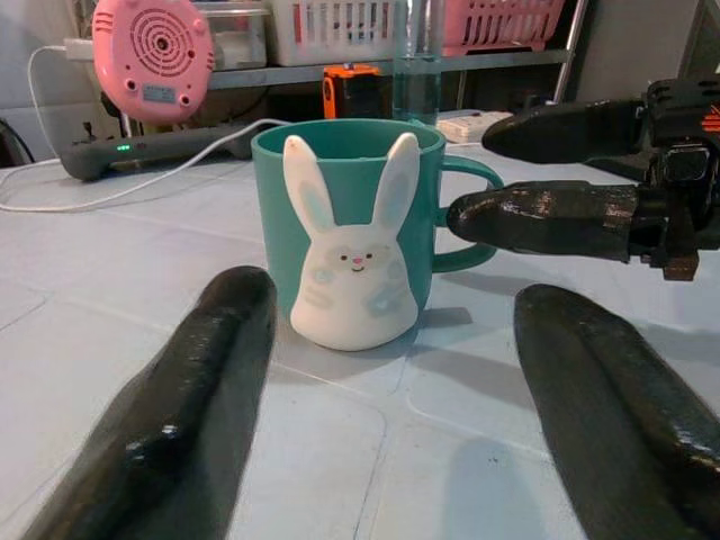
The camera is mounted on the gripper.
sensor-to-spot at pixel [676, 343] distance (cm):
22
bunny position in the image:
[357, 255]
